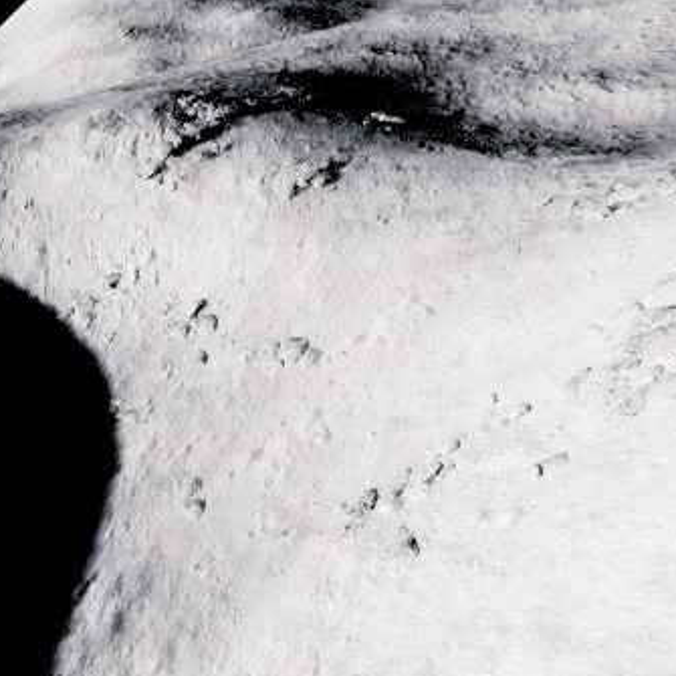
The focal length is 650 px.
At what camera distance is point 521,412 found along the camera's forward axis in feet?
61.4

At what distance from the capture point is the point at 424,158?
4920cm

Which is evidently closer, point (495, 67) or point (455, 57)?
point (495, 67)

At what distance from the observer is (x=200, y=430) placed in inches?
1294

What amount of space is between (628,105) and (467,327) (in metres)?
37.9

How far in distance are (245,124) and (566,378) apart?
43635mm

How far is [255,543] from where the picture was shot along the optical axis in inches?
860

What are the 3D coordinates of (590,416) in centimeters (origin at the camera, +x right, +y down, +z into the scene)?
(594, 196, 1607)

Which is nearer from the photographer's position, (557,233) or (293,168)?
(557,233)

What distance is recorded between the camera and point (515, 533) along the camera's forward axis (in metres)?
13.7

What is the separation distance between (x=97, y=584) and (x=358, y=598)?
42.9 ft

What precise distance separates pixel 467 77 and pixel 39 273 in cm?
4775

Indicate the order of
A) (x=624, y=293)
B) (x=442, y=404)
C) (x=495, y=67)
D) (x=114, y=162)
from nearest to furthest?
(x=624, y=293)
(x=442, y=404)
(x=114, y=162)
(x=495, y=67)

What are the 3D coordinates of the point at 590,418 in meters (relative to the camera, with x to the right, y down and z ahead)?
(5.91, 2.00, 15.97)

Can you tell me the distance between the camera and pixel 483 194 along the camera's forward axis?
40.8 m

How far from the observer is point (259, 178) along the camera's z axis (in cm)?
5078

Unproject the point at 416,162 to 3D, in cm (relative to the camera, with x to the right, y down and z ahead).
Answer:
(524, -1199, 4859)

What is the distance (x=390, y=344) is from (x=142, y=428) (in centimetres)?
1505

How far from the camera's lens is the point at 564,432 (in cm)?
1630

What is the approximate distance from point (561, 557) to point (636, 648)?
129 inches

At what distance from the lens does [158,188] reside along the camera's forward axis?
171 ft

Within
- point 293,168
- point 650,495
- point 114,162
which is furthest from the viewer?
point 114,162

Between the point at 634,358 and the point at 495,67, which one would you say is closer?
the point at 634,358
